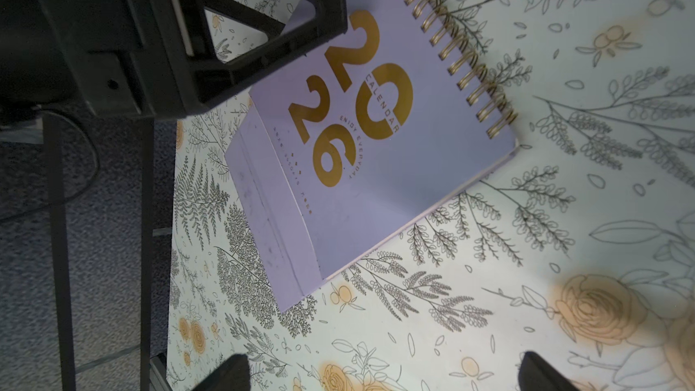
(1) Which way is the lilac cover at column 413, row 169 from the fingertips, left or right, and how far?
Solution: right by 0.7in
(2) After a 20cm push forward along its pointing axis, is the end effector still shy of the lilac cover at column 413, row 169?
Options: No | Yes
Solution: No
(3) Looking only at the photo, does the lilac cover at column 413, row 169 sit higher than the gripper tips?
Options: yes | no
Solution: yes
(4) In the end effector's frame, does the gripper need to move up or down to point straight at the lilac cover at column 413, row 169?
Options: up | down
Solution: up
